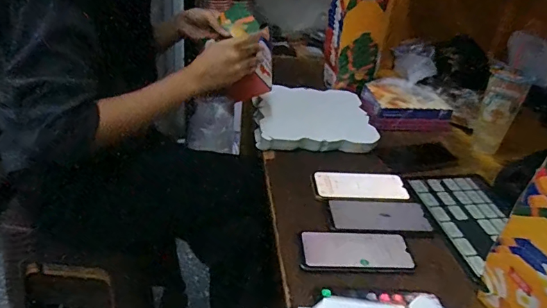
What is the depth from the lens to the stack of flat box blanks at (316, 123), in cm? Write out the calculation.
Edge pixels: (254, 133), (380, 136)
True size parallel to the image plane ≈ 27.7 cm
Size in the image = √((380 - 254)² + (136 - 133)²) = 126 px
Focal length ≈ 440 px
Depth = focal length · true size / size in the image = 440 · 27.7 / 126 = 96.7 cm
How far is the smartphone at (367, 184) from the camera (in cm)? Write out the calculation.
Edge pixels: (314, 186), (405, 188)
True size parallel to the image plane ≈ 16.3 cm
Size in the image = √((405 - 314)² + (188 - 186)²) = 91 px
Depth = focal length · true size / size in the image = 440 · 16.3 / 91 = 78.8 cm
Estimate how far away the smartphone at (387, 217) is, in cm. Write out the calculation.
Edge pixels: (331, 216), (427, 219)
True size parallel to the image plane ≈ 15.8 cm
Size in the image = √((427 - 331)² + (219 - 216)²) = 96 px
Depth = focal length · true size / size in the image = 440 · 15.8 / 96 = 72.4 cm
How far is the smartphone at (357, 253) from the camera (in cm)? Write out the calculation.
Edge pixels: (302, 251), (410, 253)
True size parallel to the image plane ≈ 15.9 cm
Size in the image = √((410 - 302)² + (253 - 251)²) = 108 px
Depth = focal length · true size / size in the image = 440 · 15.9 / 108 = 64.8 cm
